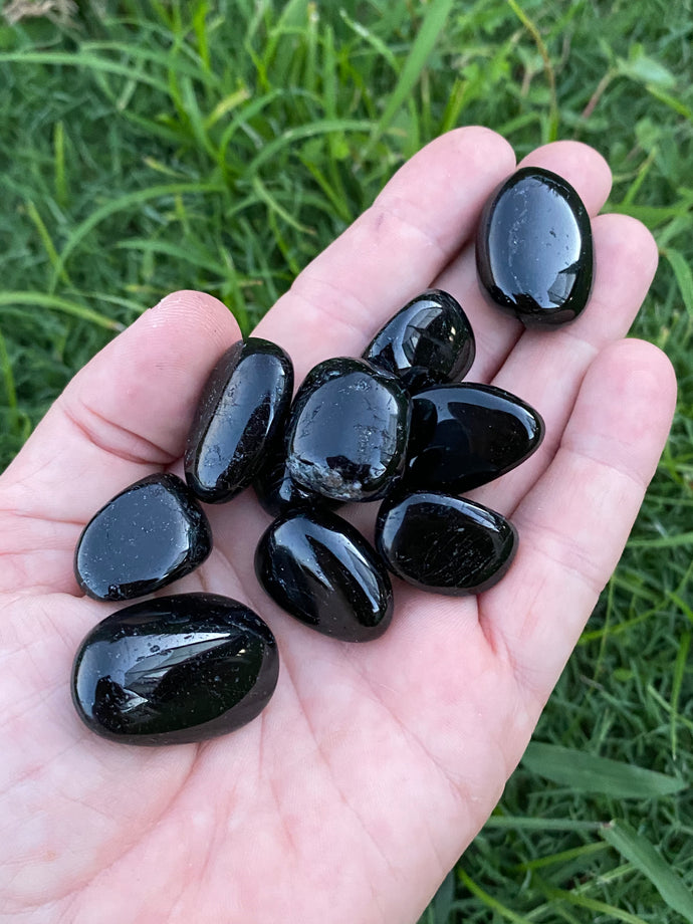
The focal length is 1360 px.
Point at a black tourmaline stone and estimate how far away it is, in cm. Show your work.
Location: (175, 670)
Edges: (72, 690), (275, 650)
Span in pixels = sqrt((275 - 72)**2 + (690 - 650)**2) = 207 px
Real span ~ 3.3 cm
Distance from the camera = focal length * real span / span in pixels = 1360 * 3.3 / 207 = 21.7 cm
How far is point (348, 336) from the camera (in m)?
0.25
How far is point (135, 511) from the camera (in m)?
0.23
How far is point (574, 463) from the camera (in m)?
0.24
